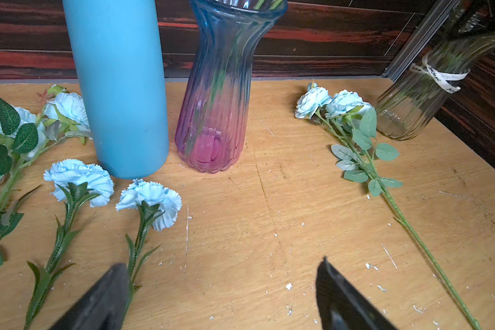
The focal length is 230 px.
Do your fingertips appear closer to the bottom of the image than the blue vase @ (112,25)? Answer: yes
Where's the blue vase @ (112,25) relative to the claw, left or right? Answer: left
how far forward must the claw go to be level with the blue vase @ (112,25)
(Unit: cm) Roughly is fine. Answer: about 14 cm
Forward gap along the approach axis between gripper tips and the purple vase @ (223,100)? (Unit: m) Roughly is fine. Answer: about 0.19 m
